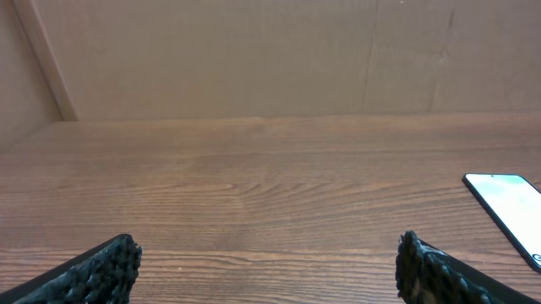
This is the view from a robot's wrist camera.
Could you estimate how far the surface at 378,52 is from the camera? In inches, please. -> 21.8 in.
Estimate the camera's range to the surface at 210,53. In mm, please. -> 567 mm.
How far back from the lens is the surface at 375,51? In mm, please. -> 552 mm.
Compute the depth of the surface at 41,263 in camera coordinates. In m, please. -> 0.301 m.
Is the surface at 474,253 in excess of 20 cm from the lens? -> Yes.
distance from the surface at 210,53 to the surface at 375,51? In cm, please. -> 33.6 cm.
